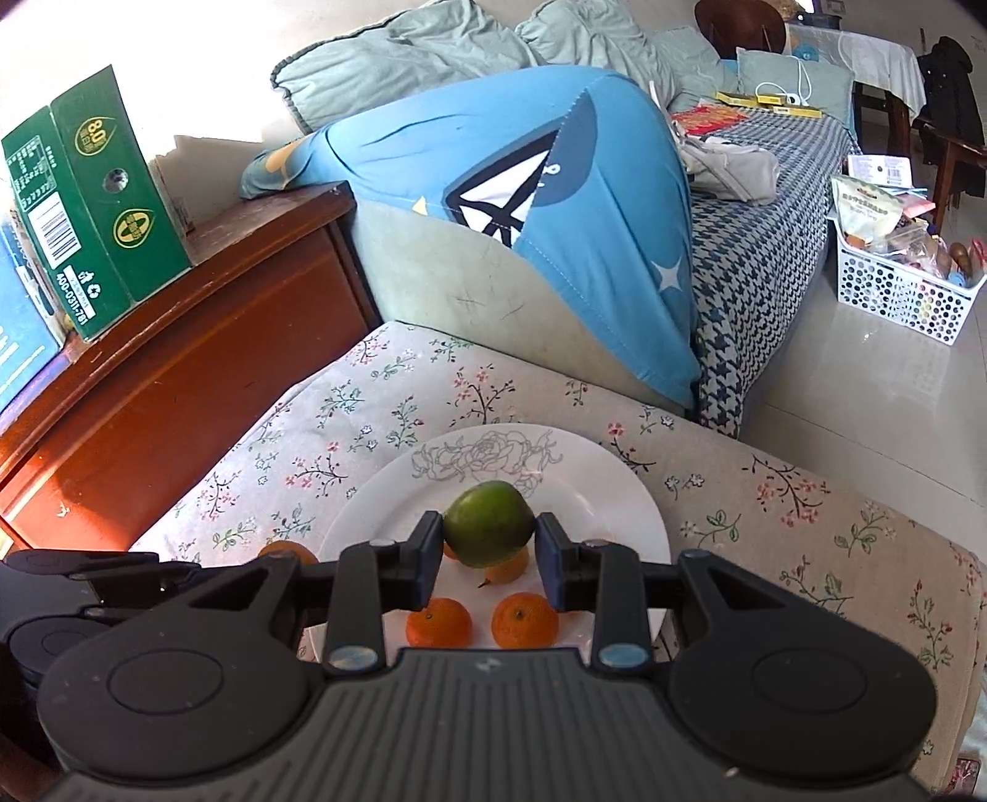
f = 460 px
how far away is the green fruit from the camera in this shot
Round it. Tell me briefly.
Maybe 0.13 m.
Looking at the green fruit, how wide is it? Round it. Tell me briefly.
Looks like 0.03 m.
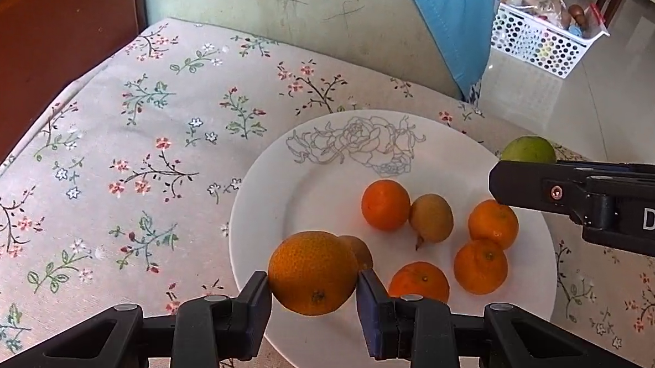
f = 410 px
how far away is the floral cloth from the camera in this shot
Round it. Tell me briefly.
Maybe 0.26 m.
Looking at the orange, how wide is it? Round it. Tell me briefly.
Looks like 0.03 m.
